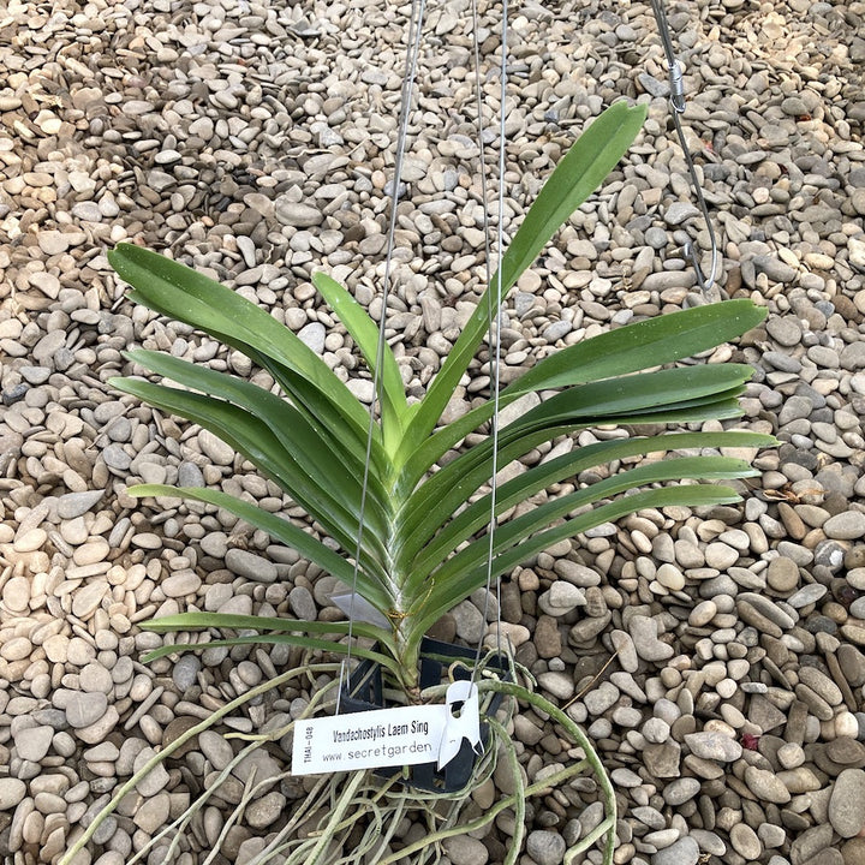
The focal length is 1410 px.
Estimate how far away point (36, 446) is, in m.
1.143
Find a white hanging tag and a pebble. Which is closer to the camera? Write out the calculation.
White hanging tag: pixel (388, 737), depth ~ 81.2 cm
Pebble: pixel (250, 566), depth ~ 106.9 cm
Depths: 81.2 < 106.9
Closer: white hanging tag
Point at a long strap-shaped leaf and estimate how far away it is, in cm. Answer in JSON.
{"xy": [540, 478], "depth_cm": 92.0}
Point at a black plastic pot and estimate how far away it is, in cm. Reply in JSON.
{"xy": [430, 675], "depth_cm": 98.3}
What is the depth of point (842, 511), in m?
1.082
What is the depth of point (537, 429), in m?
0.906
